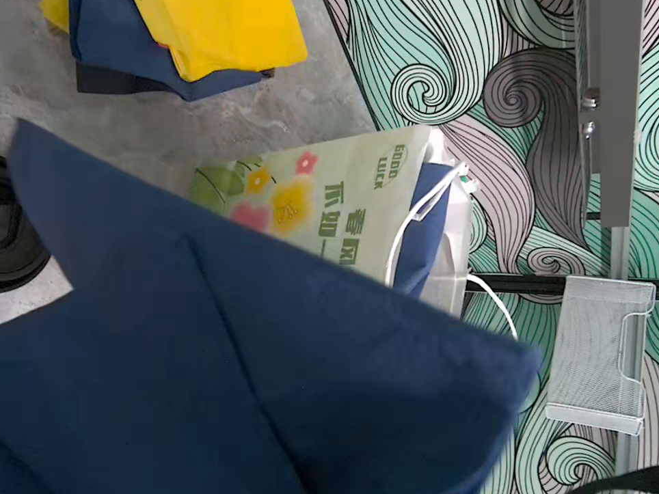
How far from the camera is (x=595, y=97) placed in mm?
549

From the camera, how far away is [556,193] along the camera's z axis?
2.847ft

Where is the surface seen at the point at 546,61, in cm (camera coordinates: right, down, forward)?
(32.3, -25.3, 70.4)

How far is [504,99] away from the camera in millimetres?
773

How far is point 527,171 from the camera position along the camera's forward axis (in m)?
0.860

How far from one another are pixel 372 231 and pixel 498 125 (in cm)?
57.8

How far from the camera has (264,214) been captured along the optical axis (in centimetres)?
40.8

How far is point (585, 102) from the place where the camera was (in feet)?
1.828

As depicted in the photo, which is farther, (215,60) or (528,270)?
(528,270)

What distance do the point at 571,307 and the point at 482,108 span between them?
41.4 cm

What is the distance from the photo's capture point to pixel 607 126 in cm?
55.9

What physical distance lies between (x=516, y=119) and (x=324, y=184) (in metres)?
0.538

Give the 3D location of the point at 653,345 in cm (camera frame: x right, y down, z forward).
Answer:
(63.8, 18.3, 87.2)

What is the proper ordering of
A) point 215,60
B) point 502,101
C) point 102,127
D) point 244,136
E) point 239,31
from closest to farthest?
point 102,127, point 215,60, point 239,31, point 244,136, point 502,101

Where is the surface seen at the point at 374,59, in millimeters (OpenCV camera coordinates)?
(76, -288, 801)

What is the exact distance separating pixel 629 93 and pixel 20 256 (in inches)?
23.84

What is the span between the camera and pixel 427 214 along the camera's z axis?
35.0cm

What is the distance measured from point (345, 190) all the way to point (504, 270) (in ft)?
2.714

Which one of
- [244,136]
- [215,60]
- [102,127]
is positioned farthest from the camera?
[244,136]

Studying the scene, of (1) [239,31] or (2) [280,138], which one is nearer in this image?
(1) [239,31]

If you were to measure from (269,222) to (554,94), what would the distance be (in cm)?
56.1

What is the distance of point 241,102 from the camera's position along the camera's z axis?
556 mm

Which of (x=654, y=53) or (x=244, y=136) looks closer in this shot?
(x=244, y=136)
